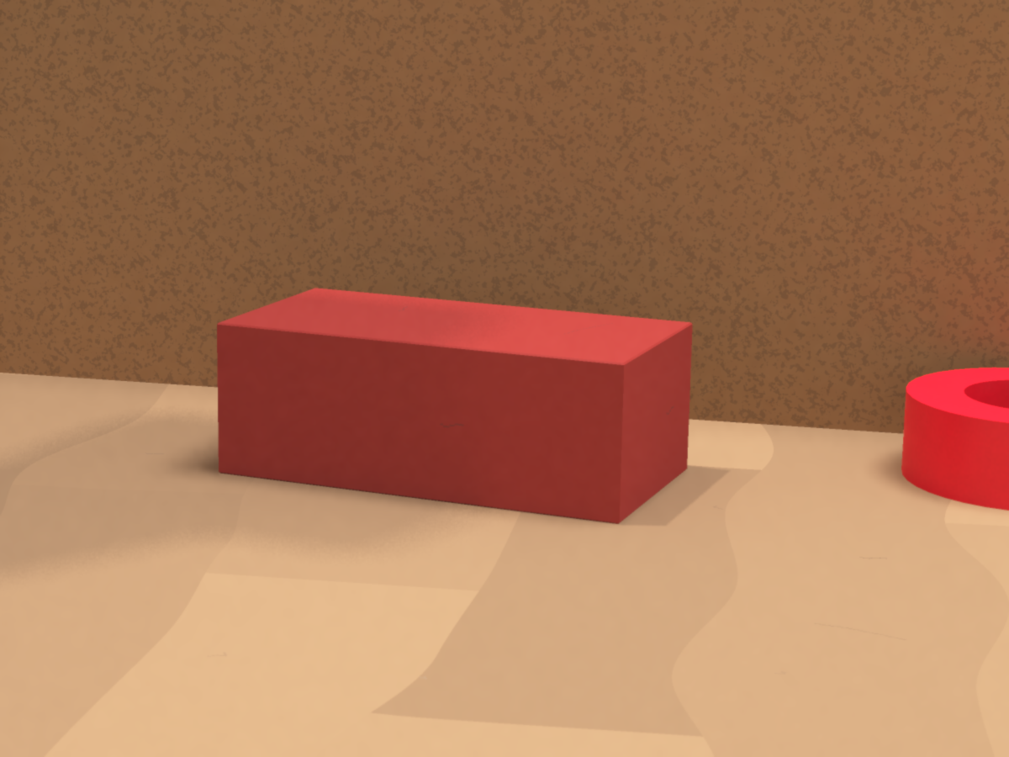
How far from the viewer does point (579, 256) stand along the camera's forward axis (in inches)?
21.08

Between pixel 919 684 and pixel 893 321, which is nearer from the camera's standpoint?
pixel 919 684

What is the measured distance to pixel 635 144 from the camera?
1.727 feet

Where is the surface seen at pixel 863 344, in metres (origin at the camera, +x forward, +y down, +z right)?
(0.525, -0.008, 0.086)

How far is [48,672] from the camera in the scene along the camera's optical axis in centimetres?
35.9

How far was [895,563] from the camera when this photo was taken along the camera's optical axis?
1.396 feet

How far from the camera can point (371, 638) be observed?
0.38 metres

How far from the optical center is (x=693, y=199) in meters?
0.53

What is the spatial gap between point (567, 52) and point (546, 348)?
0.335 ft

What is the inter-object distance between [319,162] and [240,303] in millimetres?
43

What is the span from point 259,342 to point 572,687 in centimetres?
14.3

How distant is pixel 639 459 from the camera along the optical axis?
0.46 m

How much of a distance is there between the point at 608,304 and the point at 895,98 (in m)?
0.09

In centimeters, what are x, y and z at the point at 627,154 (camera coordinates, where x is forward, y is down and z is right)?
(52.7, -5.4, 3.0)

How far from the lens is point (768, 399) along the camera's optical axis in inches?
20.98

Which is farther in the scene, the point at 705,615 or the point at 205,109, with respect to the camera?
the point at 205,109

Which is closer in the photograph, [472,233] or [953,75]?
[953,75]
